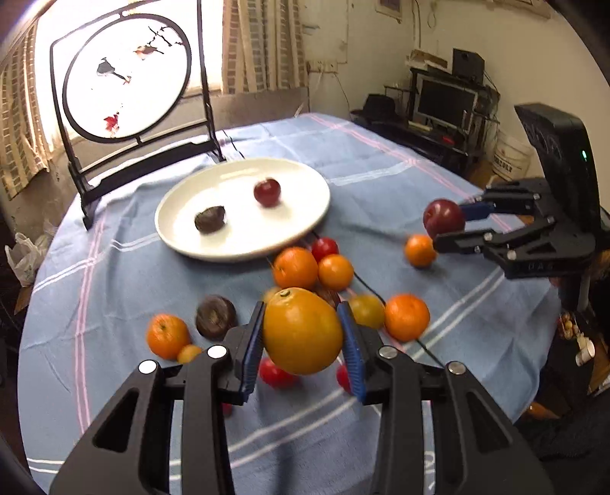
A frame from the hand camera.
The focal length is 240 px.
the monitor or the red plum nearer to camera I'd say the red plum.
Give me the direct distance from the dark brown fruit seen at (x=210, y=219) to the red plum seen at (x=267, y=191). Report lengths in inches. A rough figure will do. I'd say 3 in.
With the gripper opened to 3 in, will the large yellow-orange fruit seen at (x=302, y=330) fit between the fingers? True or false? True
How far is the monitor seen at (x=446, y=99) away from the large yellow-orange fruit seen at (x=302, y=330)? Report lengths in inches. A rough figure will do. Roughly 64 in in a straight line.
